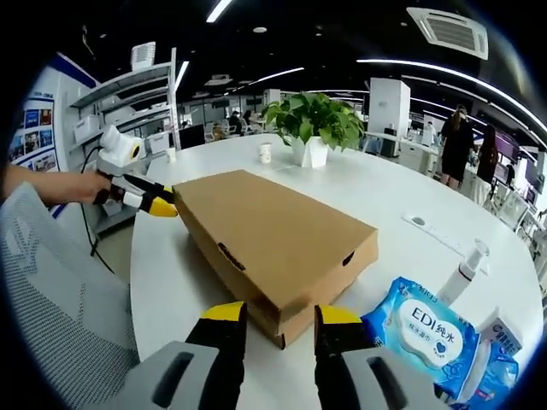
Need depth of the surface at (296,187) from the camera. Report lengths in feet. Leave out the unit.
1.7
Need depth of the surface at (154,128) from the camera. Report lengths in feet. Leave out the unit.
13.0
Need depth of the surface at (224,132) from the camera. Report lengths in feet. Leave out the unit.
15.9
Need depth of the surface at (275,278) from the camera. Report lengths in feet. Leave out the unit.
0.4
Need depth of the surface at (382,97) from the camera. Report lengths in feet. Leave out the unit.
12.2
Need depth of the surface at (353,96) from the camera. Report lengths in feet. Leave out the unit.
15.3
